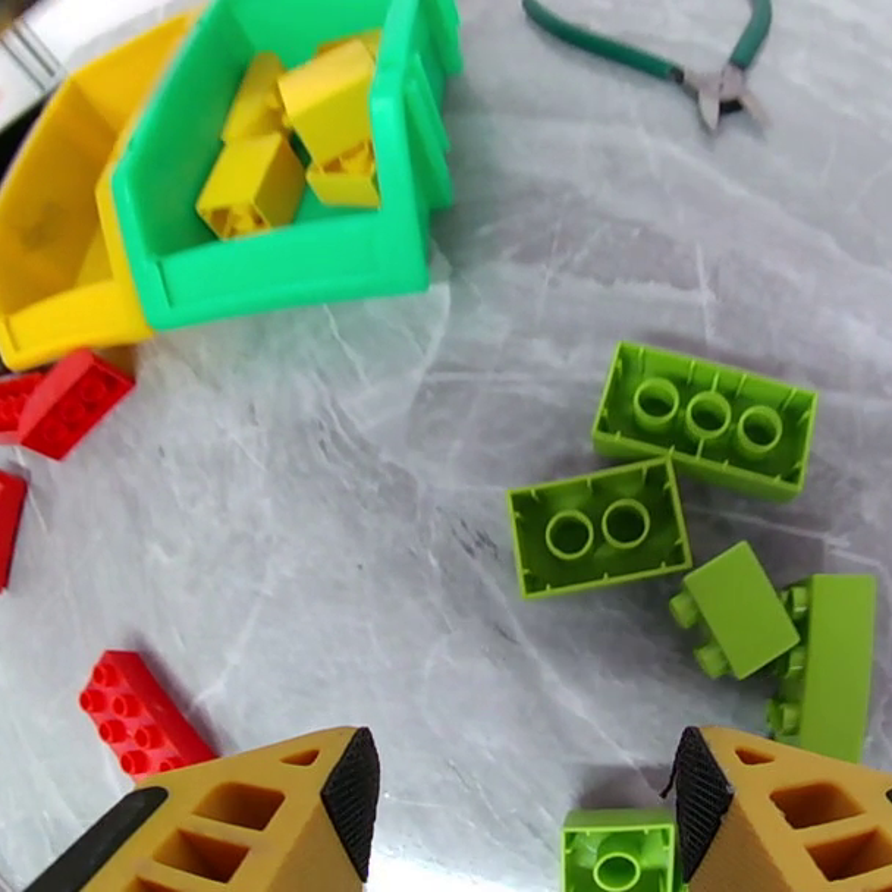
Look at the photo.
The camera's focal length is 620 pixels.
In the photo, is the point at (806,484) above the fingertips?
Yes.
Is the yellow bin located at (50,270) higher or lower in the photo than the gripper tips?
The yellow bin located at (50,270) is higher in the photo.
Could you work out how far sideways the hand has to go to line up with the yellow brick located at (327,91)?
It's 74 millimetres to the left.
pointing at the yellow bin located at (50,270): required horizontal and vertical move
You'd go 259 millimetres to the left and 58 millimetres up.
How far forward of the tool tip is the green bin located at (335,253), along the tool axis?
Around 144 millimetres to go.
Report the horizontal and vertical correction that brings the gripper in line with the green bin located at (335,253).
The move is 64 millimetres to the left and 55 millimetres up.
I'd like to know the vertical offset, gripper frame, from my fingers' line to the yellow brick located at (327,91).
Around 115 millimetres up, I think.
